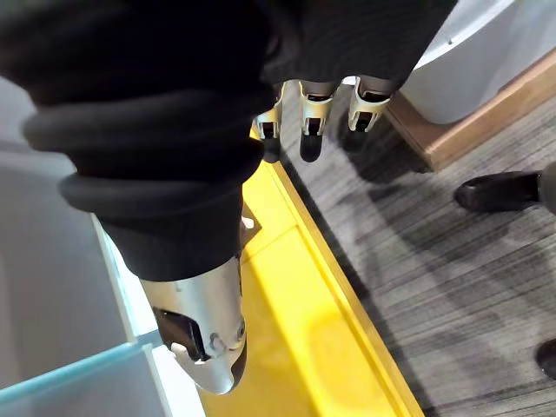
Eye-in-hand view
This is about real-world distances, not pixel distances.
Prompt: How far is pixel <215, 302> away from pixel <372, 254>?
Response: 60.4 cm

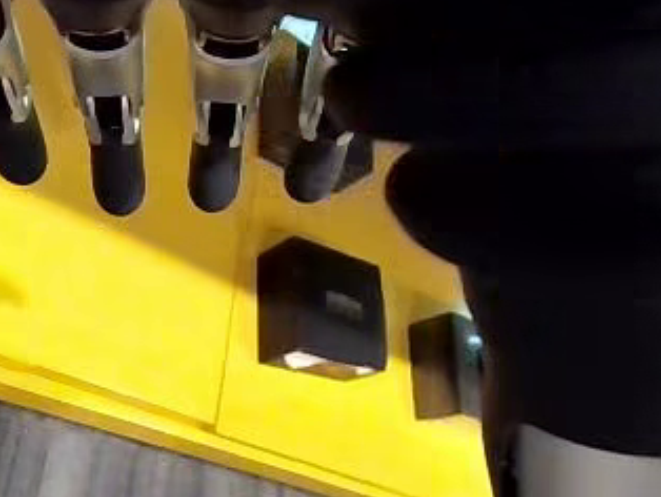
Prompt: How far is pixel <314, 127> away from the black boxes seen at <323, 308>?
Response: 47.2 cm

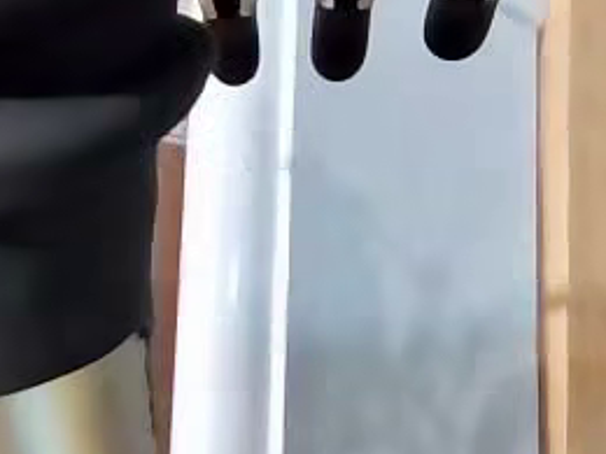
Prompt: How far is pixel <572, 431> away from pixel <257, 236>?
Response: 34.3 cm

